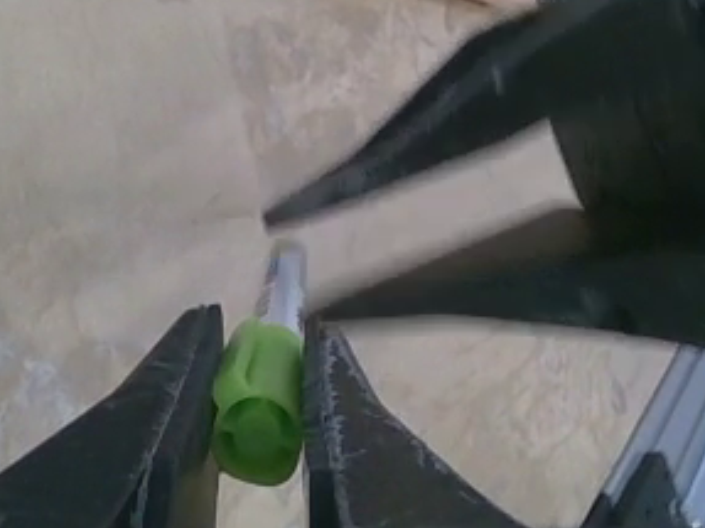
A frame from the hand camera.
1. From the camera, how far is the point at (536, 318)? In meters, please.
0.209 metres
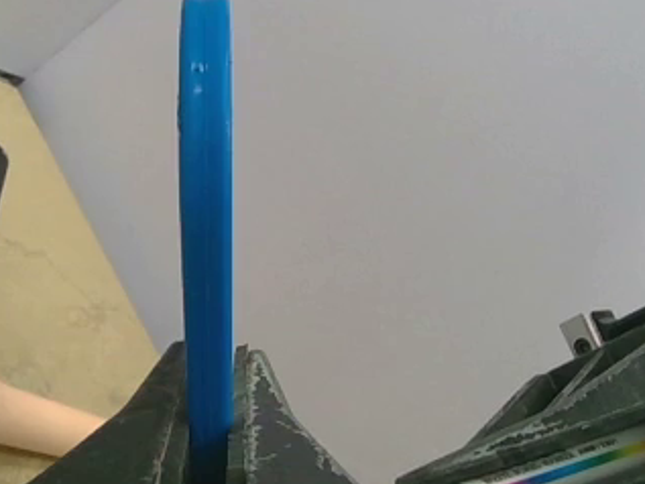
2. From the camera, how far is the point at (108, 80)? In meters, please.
0.857 metres
